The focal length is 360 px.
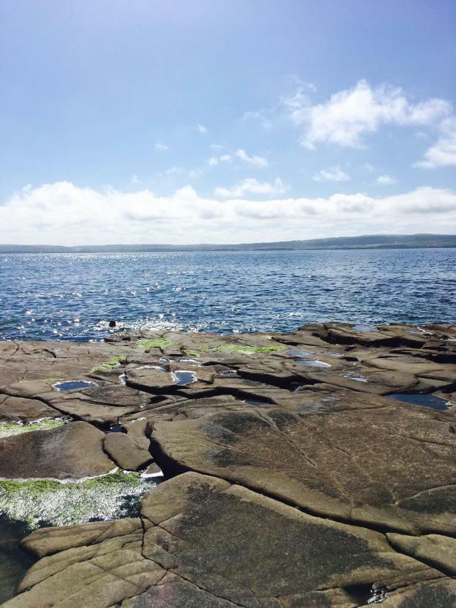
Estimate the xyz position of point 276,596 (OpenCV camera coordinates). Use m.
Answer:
(0.59, 3.54, 4.39)

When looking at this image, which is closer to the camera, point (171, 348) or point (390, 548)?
point (390, 548)

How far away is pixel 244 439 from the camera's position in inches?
324

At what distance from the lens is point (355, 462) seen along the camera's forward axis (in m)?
7.29

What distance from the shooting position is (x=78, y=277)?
79875 mm

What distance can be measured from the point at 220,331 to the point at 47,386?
16317 mm

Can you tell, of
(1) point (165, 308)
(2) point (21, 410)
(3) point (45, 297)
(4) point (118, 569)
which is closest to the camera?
(4) point (118, 569)

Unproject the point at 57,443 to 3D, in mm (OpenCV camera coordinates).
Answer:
(-4157, 3406, 8867)

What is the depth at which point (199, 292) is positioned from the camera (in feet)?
170

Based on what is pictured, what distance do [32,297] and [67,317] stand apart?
16.3 m

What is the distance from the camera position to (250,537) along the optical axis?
532 centimetres

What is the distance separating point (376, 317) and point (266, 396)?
23769 mm

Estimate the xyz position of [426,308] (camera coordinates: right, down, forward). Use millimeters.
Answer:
(19621, 434, 35875)

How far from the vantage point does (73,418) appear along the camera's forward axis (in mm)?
10758

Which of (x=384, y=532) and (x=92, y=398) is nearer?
(x=384, y=532)

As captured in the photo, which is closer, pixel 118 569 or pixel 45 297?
pixel 118 569

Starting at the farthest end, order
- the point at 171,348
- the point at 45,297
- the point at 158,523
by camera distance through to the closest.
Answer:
1. the point at 45,297
2. the point at 171,348
3. the point at 158,523

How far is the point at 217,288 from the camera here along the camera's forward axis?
183 ft

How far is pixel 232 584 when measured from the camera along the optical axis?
4574mm

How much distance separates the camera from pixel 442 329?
25.3m

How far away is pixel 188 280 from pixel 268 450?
212 feet

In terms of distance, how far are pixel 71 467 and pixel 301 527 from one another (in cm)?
522

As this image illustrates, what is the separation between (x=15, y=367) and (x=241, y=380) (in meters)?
9.77
